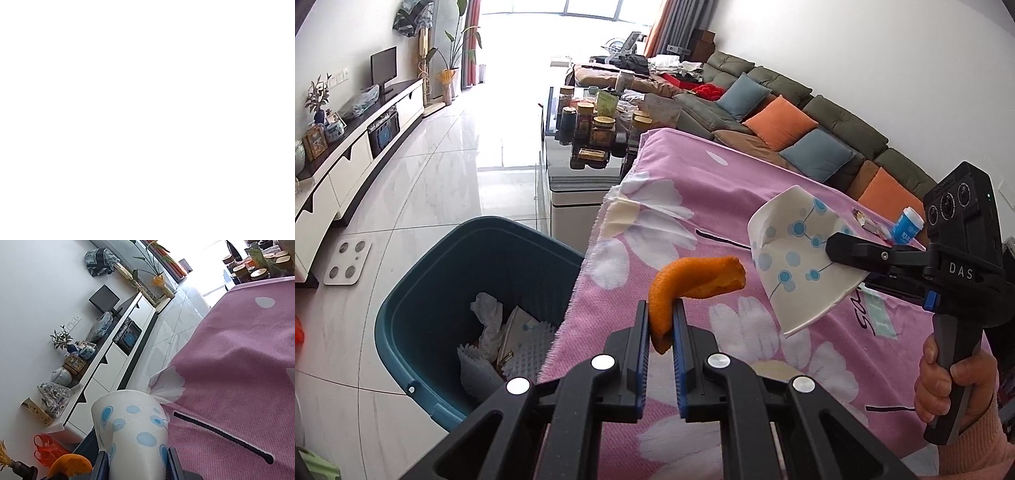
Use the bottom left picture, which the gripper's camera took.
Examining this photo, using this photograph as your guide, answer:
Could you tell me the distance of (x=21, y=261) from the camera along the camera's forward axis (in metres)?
2.145

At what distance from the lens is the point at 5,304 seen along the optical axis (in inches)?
72.87

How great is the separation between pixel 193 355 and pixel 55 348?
2111 millimetres

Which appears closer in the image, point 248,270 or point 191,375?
point 191,375

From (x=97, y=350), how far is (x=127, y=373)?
382 mm

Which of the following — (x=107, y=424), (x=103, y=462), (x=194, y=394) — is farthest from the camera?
(x=194, y=394)

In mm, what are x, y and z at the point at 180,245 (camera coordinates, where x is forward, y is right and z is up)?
(4272, 710, 2465)

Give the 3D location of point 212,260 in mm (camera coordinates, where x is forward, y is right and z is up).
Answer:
(3439, 1098, 1731)

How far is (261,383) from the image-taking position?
15.8 centimetres

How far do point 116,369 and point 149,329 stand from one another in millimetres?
841

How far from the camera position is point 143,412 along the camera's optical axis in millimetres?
125

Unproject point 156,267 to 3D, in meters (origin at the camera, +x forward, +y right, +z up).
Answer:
(3.242, 0.151, 1.438)

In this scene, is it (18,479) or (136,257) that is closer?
(18,479)

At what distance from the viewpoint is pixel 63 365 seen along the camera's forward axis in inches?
79.72

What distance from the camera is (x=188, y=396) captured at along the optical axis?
214 millimetres

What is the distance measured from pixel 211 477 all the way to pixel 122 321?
2378 mm

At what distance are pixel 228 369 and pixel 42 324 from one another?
2252 mm

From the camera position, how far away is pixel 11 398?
162.8 centimetres

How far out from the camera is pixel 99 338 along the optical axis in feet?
7.841

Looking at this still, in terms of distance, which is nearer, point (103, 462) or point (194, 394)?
point (103, 462)

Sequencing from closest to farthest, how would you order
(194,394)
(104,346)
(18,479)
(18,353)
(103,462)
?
(103,462), (194,394), (18,479), (18,353), (104,346)

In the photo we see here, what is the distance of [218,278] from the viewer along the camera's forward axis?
8.737 feet

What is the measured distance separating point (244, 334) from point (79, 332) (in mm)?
2359
